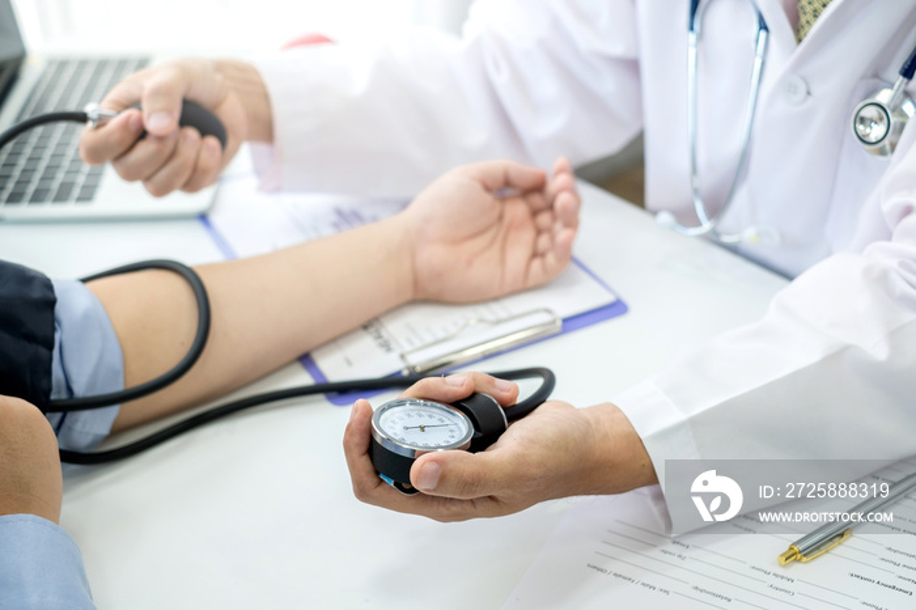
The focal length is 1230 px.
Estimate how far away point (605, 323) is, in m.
0.914
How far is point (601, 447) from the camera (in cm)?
75.3
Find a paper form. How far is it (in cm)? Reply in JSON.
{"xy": [285, 217], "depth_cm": 104.4}
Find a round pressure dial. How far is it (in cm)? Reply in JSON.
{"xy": [414, 436], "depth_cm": 69.5}
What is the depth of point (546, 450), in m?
0.713
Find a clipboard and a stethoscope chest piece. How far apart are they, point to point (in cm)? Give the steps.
Clipboard: at (488, 347), depth ≈ 87.9 cm
Stethoscope chest piece: at (882, 119), depth ≈ 82.2 cm
Offset in the image plane ≈ 30.3 cm
Depth offset = 87.9 − 82.2 = 5.7 cm
Total distance = √(offset in the image plane² + depth offset²) = √(30.3² + 5.7²) = 30.8 cm
